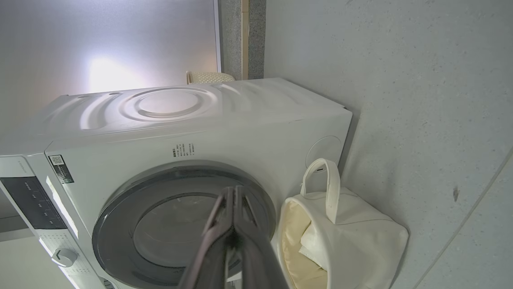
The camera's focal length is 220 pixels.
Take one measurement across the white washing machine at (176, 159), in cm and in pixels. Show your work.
Real span ≈ 85.7 cm
Opposite edges: (39, 241), (299, 87)
Span in pixels = √((299 − 39)² + (241 − 87)²) = 302 px
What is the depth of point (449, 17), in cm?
35.9
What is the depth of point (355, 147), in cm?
62.0
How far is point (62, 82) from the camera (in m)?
1.140
